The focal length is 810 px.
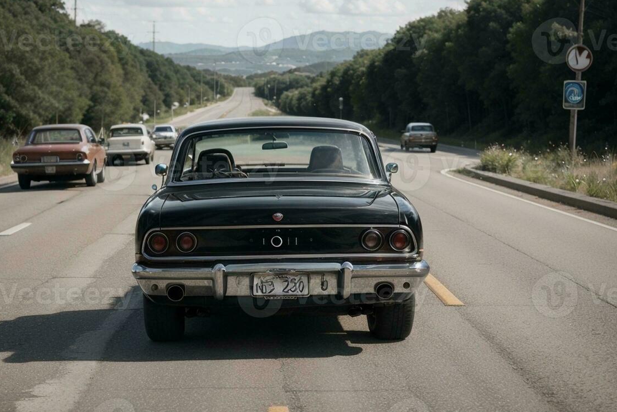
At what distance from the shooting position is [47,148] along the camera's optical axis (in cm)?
2027

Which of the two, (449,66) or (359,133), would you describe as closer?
(359,133)

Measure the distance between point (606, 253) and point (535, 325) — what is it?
4309 millimetres

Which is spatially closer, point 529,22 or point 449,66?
point 529,22

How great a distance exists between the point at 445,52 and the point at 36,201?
64.9 m

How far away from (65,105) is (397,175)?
46.7 metres

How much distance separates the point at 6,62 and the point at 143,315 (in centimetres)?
5321

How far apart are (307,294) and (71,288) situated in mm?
3658

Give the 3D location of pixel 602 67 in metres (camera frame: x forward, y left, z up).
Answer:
(42.49, -15.43, 7.26)

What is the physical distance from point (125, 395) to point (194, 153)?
8.82ft

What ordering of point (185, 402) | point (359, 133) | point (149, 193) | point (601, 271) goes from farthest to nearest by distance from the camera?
point (149, 193), point (601, 271), point (359, 133), point (185, 402)

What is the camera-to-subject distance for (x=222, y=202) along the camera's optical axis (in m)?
5.64

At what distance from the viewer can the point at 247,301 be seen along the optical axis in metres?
5.39

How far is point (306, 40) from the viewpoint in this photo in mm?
57003

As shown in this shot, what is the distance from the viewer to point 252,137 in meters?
6.72

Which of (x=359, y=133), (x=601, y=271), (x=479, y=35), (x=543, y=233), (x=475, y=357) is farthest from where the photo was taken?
(x=479, y=35)

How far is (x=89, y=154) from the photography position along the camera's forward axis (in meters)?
20.7

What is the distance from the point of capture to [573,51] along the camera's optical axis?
2007 cm

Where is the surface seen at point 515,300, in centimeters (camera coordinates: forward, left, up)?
(758, -192, -88)

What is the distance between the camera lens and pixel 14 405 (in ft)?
15.2

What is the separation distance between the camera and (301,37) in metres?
56.1

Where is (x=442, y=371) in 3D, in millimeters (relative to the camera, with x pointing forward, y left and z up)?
(5322, -875, -1075)

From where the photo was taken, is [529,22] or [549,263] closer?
[549,263]
